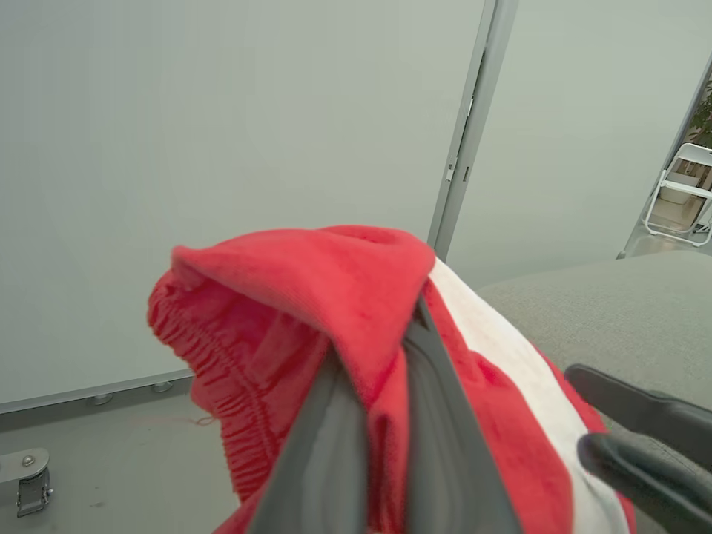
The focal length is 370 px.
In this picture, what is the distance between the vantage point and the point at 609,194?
1.113 meters

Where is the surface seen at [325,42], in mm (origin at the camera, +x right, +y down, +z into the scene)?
(-45, -342, 538)

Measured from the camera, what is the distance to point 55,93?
42.6cm

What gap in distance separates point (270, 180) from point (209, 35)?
21.6cm

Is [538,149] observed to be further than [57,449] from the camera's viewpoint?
Yes

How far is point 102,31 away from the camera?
414mm

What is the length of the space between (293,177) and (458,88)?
1.235 ft

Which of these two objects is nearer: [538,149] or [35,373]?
[35,373]

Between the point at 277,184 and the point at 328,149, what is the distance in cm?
10.8

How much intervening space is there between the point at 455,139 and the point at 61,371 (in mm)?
823

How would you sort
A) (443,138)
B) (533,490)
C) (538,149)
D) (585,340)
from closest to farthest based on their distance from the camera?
(533,490) → (585,340) → (443,138) → (538,149)

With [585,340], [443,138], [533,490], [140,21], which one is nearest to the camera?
[533,490]

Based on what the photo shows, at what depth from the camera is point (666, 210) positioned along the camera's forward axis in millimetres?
3081

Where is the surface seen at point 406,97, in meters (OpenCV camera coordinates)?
(0.093, -0.312, 0.649)

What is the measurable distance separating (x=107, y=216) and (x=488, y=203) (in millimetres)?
773

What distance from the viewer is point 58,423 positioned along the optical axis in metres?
0.635

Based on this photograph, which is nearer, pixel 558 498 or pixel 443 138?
pixel 558 498

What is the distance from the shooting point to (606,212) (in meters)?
1.152

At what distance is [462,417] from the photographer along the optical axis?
6.1 centimetres

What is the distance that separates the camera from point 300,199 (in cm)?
64.5

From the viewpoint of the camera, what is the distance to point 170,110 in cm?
49.0

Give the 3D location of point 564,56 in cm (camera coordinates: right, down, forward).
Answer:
(47.3, -47.7, 76.6)

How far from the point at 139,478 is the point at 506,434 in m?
0.682
